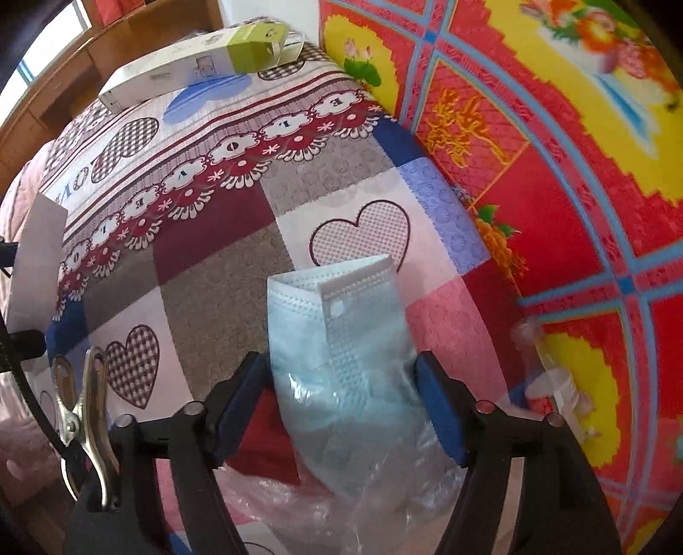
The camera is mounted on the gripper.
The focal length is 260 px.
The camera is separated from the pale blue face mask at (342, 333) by 0.10 metres.
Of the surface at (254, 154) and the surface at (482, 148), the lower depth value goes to the surface at (482, 148).
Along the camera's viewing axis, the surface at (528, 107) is 0.07 metres out.
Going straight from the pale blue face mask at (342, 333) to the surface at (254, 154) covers 0.13 metres.
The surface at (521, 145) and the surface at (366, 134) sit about 0.10 metres from each other.
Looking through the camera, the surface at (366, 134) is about 0.15 metres away.
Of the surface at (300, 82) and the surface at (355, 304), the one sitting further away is the surface at (300, 82).
